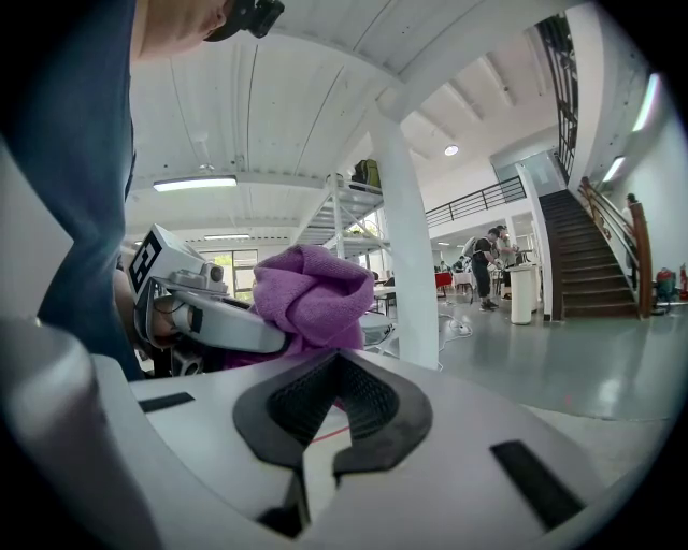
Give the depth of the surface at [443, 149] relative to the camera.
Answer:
Maybe 4.92 metres.
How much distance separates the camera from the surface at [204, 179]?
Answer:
Approximately 1.52 metres.
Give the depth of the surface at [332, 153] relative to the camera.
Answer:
1.97 metres or so.
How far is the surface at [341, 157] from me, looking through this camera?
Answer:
Roughly 1.91 metres from the viewpoint.
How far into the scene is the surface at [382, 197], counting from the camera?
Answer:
1.42 metres, roughly.
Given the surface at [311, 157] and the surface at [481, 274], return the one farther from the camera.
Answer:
The surface at [481, 274] is farther.
